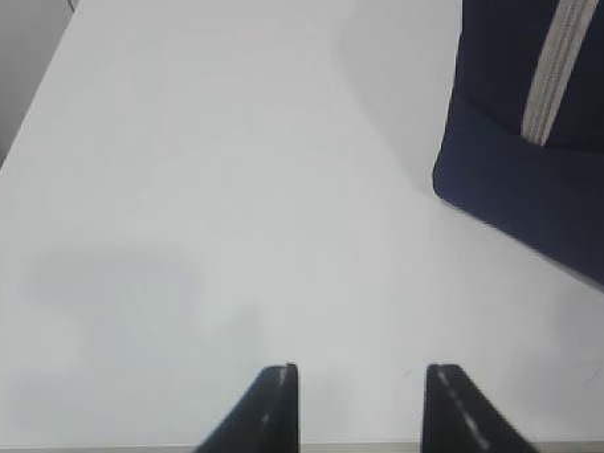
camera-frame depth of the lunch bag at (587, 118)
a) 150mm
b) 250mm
b)
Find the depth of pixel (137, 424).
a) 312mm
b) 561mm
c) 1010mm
a)
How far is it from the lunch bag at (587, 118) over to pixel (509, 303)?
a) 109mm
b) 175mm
a)
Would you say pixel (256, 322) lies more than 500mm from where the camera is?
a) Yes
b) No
b)
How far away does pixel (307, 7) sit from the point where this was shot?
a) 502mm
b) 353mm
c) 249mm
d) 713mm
a)
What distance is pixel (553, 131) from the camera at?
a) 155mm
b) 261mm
b)
